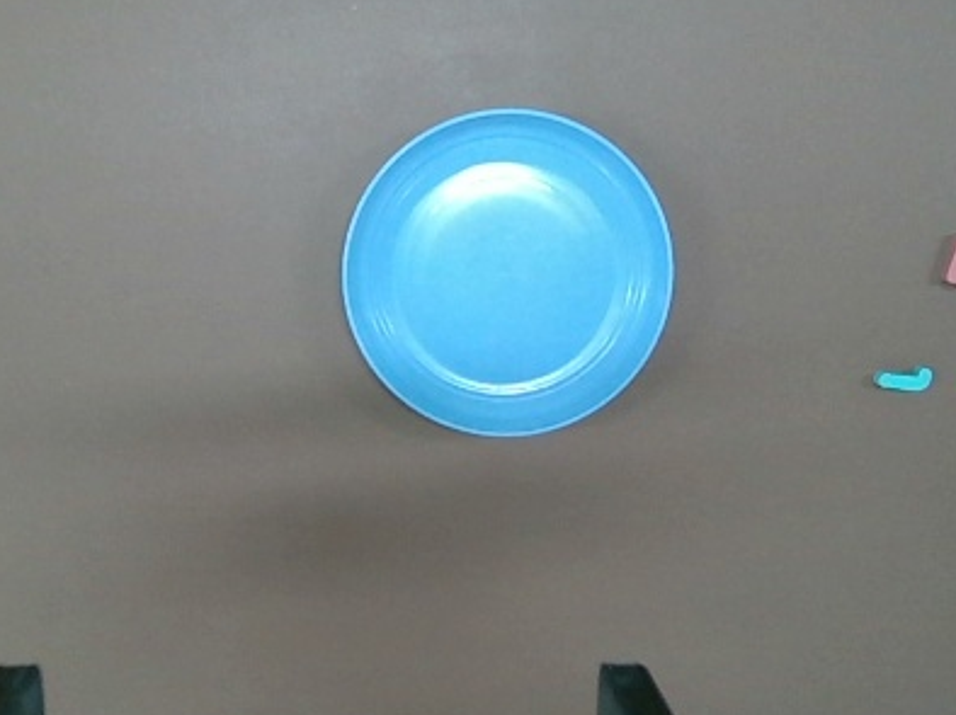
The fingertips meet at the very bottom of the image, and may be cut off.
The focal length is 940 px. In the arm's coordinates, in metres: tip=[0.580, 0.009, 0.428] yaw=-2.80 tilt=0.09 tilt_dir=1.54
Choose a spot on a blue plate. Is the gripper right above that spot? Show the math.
Blue plate: at (508, 272)
Going straight down, the gripper lands at: (388, 317)
Offset right in the picture ≈ 0.074 m
Offset up in the picture ≈ 0.026 m
Picture right, in the arm's axes = (cos(yaw), sin(yaw)) = (cos(-2.80), sin(-2.80)) = (-0.942, -0.335)
Picture up, in the arm's axes = (-sin(yaw), cos(yaw)) = (0.335, -0.942)
Move = offset right × picture right + offset up × picture up = 0.074 × (-0.942, -0.335) + 0.026 × (0.335, -0.942) = (-0.061, -0.049) m
Target = tip + move = (0.580, 0.009) + (-0.061, -0.049) = (0.519, -0.040) m
Distance to move = √((-0.061)² + (-0.049)²) = 0.078 m
Lined up (within 0.02 m)? 0.078 ≥ 0.02, so no
